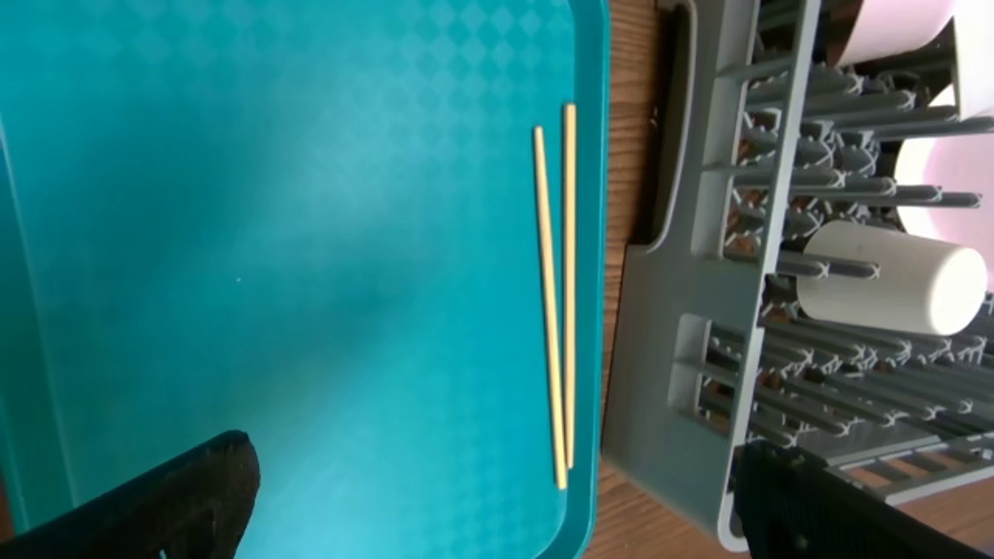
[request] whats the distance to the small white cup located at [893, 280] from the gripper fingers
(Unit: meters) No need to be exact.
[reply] 0.34 m away.
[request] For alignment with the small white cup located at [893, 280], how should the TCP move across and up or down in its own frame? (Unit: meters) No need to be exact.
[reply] Shift 0.25 m to the right and 0.07 m down.
